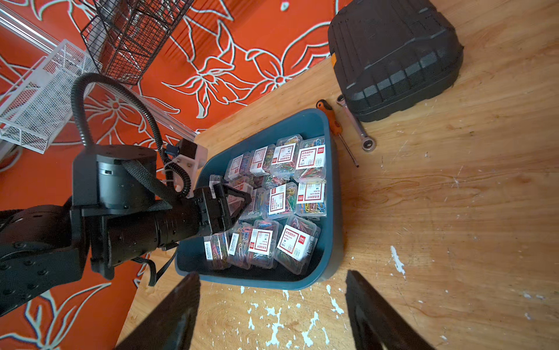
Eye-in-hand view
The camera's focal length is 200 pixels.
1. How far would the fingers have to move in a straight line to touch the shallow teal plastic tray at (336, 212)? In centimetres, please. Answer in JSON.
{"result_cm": 15.2}
